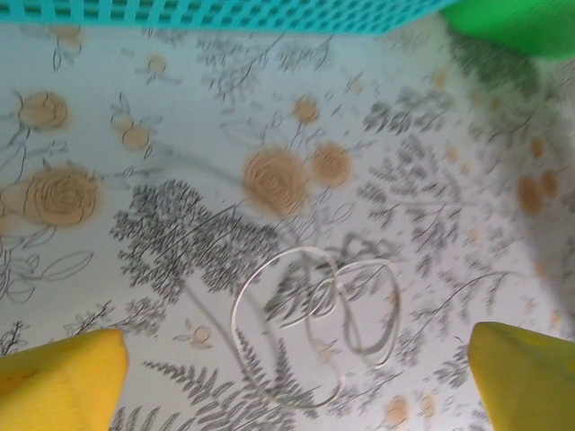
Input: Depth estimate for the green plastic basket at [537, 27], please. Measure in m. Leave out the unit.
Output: 0.287
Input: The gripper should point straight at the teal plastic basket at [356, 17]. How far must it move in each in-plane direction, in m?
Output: right 0.037 and up 0.088
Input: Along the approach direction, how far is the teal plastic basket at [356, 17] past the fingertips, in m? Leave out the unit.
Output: 0.169
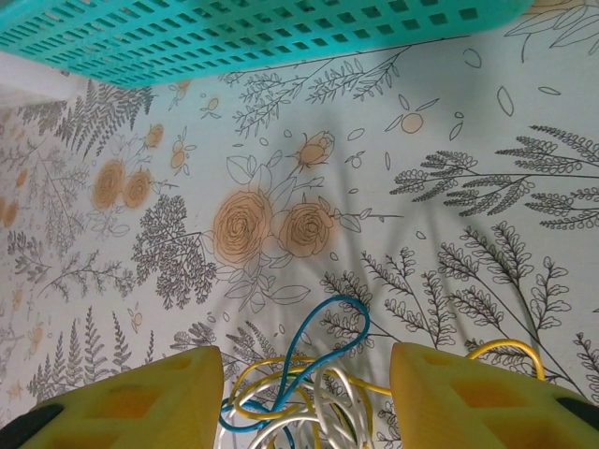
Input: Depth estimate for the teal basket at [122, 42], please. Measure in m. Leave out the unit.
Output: 0.188
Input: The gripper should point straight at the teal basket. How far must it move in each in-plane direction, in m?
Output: left 0.094 and up 0.078
